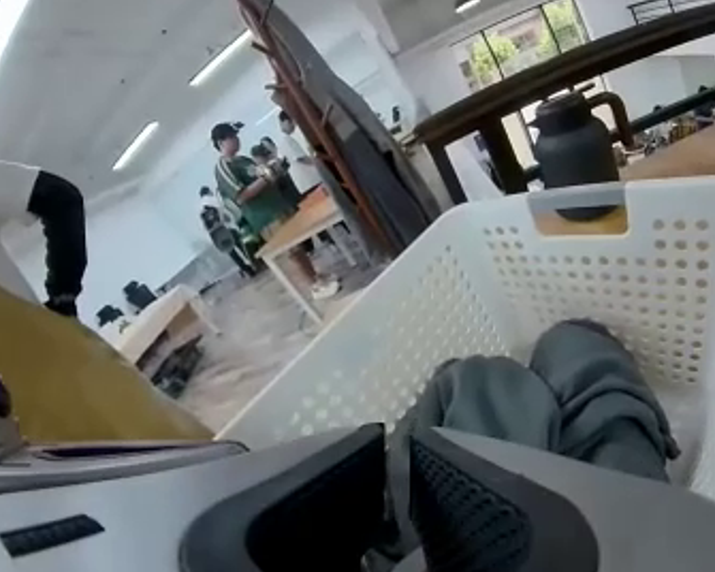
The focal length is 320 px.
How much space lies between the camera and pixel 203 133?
15.208 feet

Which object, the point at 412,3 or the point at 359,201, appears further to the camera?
the point at 412,3

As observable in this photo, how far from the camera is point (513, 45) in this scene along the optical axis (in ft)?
15.316

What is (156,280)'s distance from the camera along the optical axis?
17.429 feet

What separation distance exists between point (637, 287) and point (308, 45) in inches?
43.96

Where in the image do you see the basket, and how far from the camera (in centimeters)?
[656, 255], 16.7 centimeters

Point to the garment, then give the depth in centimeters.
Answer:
[570,395], 17.8 centimeters

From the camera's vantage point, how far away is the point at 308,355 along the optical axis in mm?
236

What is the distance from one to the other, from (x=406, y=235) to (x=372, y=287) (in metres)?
0.884

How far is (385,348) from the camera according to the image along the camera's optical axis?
26.4 centimetres

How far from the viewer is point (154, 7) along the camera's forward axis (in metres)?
2.554

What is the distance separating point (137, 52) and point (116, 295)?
3.662m

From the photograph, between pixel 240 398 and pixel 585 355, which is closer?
pixel 585 355

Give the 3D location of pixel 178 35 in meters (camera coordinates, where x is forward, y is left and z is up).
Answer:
(3.229, 2.405, 3.139)

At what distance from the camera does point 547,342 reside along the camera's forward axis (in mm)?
244

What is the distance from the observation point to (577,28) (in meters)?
4.109

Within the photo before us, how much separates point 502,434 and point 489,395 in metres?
0.029

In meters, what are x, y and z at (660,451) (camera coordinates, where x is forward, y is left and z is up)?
(0.143, -0.192, -0.114)

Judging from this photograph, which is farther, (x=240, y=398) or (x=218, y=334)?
(x=218, y=334)
